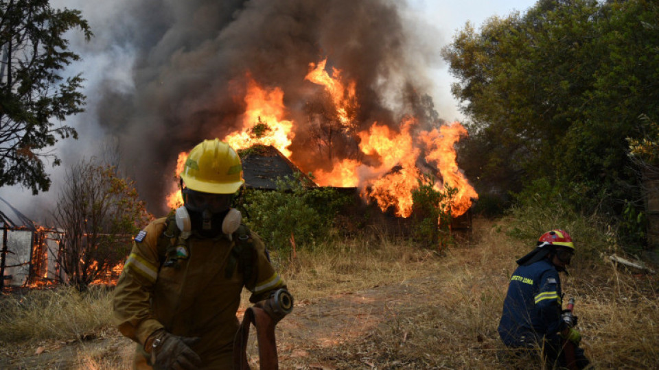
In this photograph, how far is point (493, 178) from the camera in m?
25.4

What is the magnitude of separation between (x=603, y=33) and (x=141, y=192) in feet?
58.0

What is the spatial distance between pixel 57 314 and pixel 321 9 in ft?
62.4

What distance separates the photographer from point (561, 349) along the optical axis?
11.9 ft

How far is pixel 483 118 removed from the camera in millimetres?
21578

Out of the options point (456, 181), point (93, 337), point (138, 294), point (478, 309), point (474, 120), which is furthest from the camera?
point (474, 120)

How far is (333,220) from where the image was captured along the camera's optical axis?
12977 mm

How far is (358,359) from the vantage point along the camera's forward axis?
4547 millimetres

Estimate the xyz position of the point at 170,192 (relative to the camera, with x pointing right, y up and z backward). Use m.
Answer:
(-6.67, -0.33, -19.12)

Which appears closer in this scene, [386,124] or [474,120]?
[386,124]

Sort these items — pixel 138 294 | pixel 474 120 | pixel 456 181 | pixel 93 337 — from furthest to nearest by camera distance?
pixel 474 120 > pixel 456 181 > pixel 93 337 > pixel 138 294

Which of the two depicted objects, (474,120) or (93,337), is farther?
(474,120)

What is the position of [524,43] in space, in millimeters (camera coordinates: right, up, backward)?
(5444, 3951, -12703)

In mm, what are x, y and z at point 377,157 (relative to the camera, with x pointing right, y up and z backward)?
(1761, 986, -16578)

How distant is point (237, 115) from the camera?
64.4 ft

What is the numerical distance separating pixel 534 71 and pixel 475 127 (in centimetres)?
1291

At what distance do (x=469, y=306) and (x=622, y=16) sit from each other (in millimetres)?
6976

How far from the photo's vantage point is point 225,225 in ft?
7.79

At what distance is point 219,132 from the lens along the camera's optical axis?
19.2 m

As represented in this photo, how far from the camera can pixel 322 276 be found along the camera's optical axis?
9367mm

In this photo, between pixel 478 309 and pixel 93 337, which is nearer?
pixel 478 309

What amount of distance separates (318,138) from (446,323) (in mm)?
16205

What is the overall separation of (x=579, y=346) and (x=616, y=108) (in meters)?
5.47
